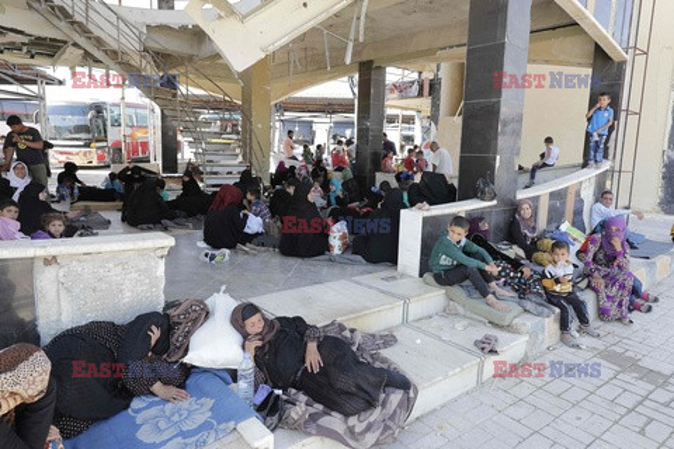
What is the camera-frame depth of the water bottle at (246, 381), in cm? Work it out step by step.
Opposite edges: (246, 351), (245, 401)
Physical size across the view ~ 30.6 cm
Apparent size = sqrt((246 - 245)**2 + (401 - 351)**2) = 50 px
Focal length ~ 470 px
Distance = focal length * physical size / apparent size = 470 * 30.6 / 50 = 287.6 cm
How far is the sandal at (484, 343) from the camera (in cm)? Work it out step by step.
Opposite edges: (473, 343), (498, 343)
Physical size across the view ~ 20.1 cm
Apparent size = 498 - 473 = 25 px
Distance = focal length * physical size / apparent size = 470 * 20.1 / 25 = 377.9 cm
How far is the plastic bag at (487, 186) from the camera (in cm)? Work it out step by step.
Opposite edges: (488, 172), (487, 201)
Physical size across the view ~ 36.1 cm
Apparent size = sqrt((488 - 487)**2 + (201 - 172)**2) = 29 px
Distance = focal length * physical size / apparent size = 470 * 36.1 / 29 = 585.1 cm
